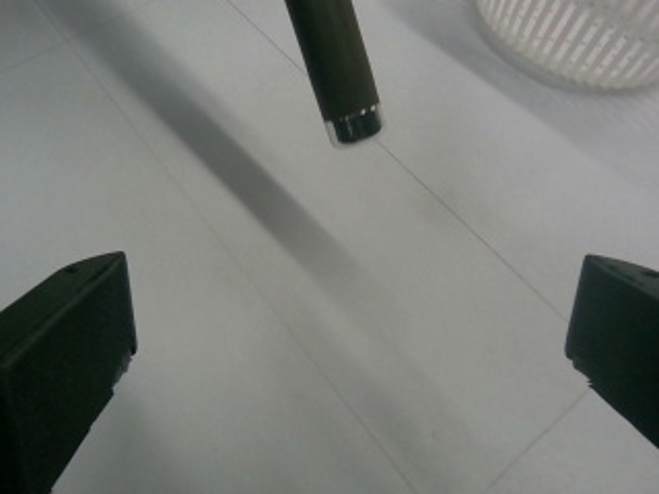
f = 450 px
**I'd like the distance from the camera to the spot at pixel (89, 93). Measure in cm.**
23.4

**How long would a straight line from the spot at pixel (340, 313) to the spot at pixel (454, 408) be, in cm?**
5.6

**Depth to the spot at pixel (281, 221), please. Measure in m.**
0.204

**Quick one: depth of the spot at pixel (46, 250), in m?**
0.194

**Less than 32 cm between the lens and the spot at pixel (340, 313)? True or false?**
true

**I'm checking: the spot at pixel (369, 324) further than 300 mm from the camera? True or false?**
false

